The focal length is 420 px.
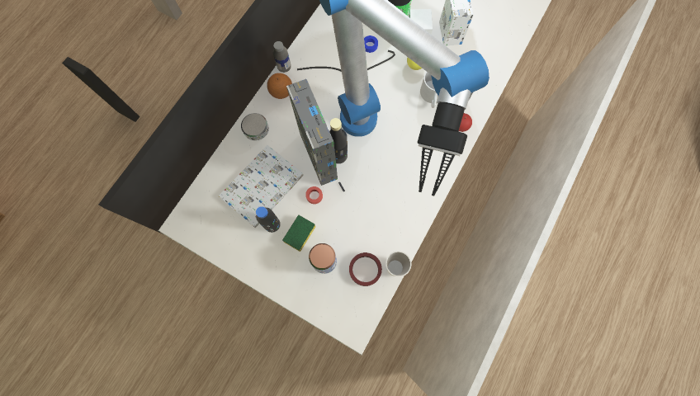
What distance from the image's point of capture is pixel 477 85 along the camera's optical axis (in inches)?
38.67

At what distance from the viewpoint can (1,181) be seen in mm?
2221

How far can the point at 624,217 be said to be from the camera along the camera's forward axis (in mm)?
2148

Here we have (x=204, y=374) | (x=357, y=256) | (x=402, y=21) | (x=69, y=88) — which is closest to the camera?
(x=402, y=21)

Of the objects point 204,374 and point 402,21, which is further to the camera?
point 204,374

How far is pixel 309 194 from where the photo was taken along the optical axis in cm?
131.2

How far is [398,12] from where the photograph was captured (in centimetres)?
93.3

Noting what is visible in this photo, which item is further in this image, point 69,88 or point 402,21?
point 69,88

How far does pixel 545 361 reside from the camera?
195.9 cm

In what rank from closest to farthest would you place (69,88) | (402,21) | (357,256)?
(402,21) → (357,256) → (69,88)

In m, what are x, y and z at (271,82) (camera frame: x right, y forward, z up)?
(-0.253, 1.342, 0.370)

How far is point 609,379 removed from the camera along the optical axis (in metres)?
1.937

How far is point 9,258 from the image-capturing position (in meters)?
2.108

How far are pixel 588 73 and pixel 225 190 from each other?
1353 mm

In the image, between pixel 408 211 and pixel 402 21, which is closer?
pixel 402 21

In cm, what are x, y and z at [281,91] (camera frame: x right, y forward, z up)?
(-21.9, 134.6, 34.2)

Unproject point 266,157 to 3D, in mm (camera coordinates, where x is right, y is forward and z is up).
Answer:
(-266, 1329, 127)

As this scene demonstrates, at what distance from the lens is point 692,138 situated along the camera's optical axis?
89.24 inches

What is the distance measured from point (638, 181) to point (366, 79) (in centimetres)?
181.6

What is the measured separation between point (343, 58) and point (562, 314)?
5.504ft

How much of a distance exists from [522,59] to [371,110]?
5.162ft

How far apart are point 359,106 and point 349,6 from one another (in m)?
0.342

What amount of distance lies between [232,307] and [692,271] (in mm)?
2279
